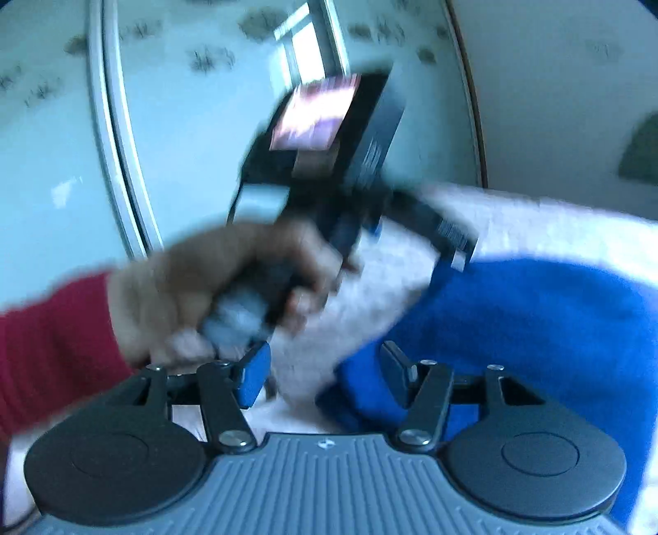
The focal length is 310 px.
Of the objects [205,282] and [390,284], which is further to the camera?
[390,284]

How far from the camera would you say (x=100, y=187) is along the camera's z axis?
63.5cm

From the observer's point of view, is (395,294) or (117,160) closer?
(395,294)

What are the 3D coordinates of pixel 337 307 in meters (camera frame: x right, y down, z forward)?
(0.010, 0.034, 0.337)

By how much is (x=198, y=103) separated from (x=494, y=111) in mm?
1279

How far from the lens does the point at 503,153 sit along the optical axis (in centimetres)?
122.9

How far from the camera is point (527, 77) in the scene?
0.933m

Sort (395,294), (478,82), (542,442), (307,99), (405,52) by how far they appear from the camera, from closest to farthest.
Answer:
(542,442), (307,99), (395,294), (405,52), (478,82)

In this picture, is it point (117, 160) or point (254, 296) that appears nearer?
point (254, 296)

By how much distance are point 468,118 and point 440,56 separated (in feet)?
1.132

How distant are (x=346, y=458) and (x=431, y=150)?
133.9cm

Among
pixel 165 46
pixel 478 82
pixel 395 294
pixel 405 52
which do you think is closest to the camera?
pixel 395 294

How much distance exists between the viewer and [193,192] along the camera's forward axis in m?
0.778

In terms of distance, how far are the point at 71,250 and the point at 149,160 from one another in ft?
1.096

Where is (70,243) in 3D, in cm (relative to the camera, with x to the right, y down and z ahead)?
(-70.3, -8.9, 62.0)

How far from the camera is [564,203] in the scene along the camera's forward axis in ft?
3.440

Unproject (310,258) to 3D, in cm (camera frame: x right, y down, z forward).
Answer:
(-1.0, -0.9, 16.5)

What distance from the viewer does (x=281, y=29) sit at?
748 mm

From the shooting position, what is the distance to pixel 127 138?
24.77 inches

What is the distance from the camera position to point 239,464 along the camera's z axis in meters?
0.049

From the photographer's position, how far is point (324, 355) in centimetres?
26.7

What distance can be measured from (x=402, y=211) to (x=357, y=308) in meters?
0.172

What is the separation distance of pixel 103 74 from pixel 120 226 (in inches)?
17.62
